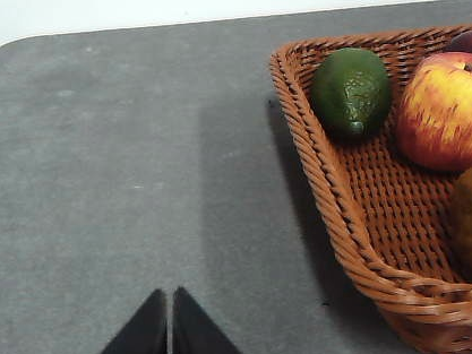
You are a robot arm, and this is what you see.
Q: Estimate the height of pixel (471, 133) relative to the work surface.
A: approximately 2.0 inches
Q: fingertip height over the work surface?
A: approximately 4.5 inches
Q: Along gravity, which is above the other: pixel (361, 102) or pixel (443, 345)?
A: pixel (361, 102)
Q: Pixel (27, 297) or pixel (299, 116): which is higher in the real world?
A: pixel (299, 116)
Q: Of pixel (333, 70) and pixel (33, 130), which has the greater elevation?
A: pixel (333, 70)
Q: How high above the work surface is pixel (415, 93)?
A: approximately 2.6 inches
